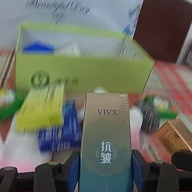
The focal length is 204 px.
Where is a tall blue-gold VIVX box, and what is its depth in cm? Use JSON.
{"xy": [106, 139], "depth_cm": 14.0}
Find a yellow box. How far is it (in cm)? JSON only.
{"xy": [41, 111], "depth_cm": 26.5}
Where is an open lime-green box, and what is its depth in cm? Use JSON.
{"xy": [81, 67], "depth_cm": 36.4}
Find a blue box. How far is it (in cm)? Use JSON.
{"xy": [60, 136], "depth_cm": 24.2}
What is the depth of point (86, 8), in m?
0.505
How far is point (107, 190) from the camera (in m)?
0.116
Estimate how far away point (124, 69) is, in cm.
39.5
